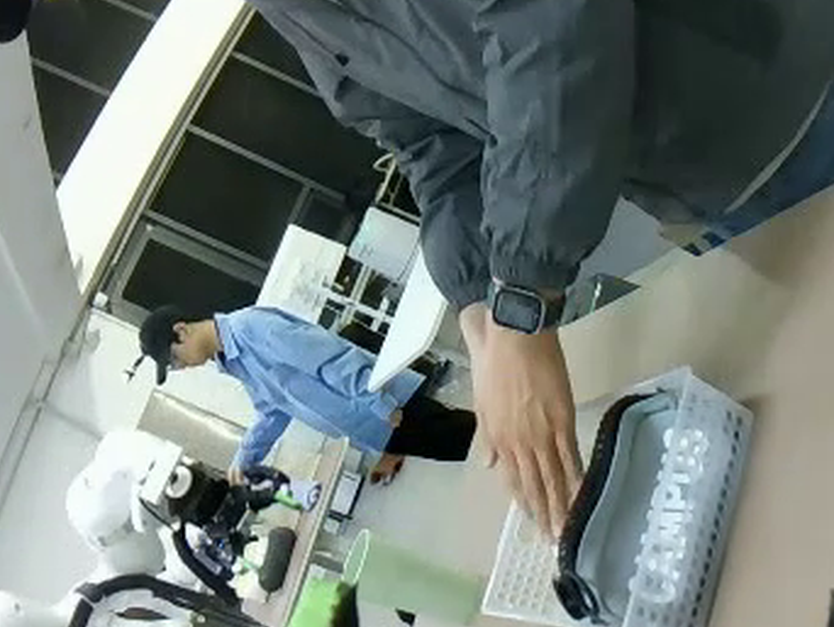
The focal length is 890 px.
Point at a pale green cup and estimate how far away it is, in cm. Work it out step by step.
Pixel: (393, 576)
Edges: (346, 557), (476, 613)
Span in the image = √((476 − 346)² + (613 − 557)²) = 142 px
True span ≈ 16.9 cm
Depth = focal length × true span ÷ span in the image = 890 × 16.9 ÷ 142 = 105.9 cm
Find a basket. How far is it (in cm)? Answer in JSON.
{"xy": [696, 459], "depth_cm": 67.3}
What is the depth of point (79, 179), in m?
4.761
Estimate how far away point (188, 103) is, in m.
5.065
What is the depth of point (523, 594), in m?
0.864
